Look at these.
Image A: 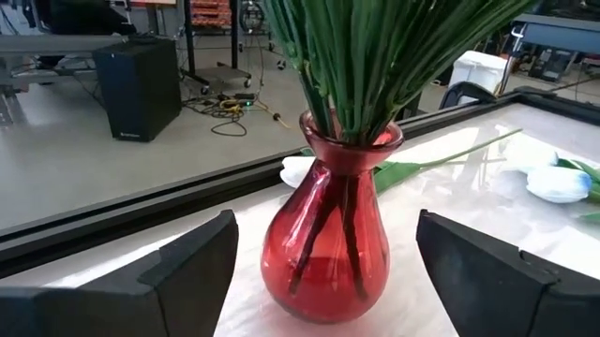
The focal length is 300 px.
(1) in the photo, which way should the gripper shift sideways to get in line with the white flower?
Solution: right
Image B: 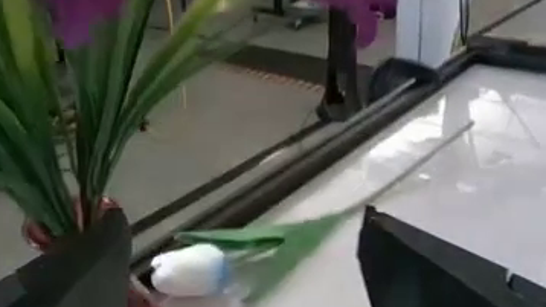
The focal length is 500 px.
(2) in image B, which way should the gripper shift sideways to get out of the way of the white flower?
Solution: right
